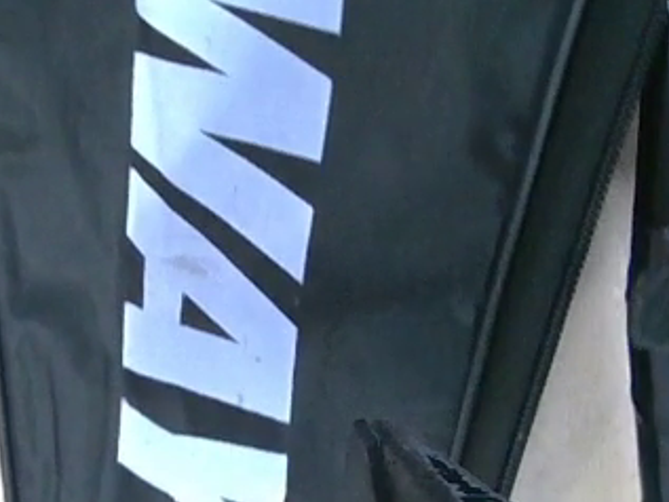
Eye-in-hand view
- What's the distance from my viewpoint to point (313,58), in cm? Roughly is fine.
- 21 centimeters.
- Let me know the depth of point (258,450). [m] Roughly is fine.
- 0.23 meters.
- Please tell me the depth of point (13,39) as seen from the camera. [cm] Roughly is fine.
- 22 centimeters.
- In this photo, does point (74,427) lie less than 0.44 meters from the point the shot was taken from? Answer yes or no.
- Yes.
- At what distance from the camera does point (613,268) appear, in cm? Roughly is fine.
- 23 centimeters.
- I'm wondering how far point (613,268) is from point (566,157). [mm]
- 35 millimeters.
